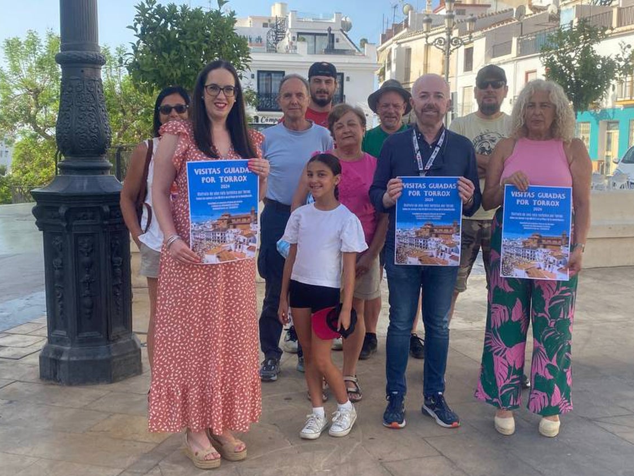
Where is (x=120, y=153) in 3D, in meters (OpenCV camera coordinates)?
(-2.44, -1.05, 8.34)

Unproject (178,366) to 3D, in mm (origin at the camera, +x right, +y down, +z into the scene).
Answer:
(-682, 635, 3301)

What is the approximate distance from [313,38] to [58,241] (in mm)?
50507

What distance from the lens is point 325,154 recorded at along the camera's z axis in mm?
3745

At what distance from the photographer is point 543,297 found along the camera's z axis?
376 centimetres

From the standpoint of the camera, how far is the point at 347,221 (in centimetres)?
369

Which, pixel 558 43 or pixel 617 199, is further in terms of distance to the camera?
pixel 558 43

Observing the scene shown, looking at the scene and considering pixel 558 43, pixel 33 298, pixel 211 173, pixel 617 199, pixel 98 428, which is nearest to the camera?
pixel 211 173

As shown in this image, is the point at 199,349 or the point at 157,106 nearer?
the point at 199,349

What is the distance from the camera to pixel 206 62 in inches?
369

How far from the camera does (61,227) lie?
171 inches

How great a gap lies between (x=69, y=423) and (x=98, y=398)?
0.39m

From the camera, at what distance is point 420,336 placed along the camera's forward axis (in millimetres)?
5605

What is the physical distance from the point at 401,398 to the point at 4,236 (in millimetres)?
10624

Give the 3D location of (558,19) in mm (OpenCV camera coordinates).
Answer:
(13708, -12391, 38211)

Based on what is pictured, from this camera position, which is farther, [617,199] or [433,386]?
[617,199]

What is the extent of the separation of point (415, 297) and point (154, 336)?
4.91 feet

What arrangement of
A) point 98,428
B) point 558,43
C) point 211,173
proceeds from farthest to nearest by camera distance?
point 558,43 → point 98,428 → point 211,173

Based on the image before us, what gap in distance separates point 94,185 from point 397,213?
202cm

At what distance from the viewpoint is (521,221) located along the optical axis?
3.65 metres

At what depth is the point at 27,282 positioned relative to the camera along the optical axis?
316 inches

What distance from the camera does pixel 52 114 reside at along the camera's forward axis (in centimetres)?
3691

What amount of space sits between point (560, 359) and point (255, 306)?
175cm
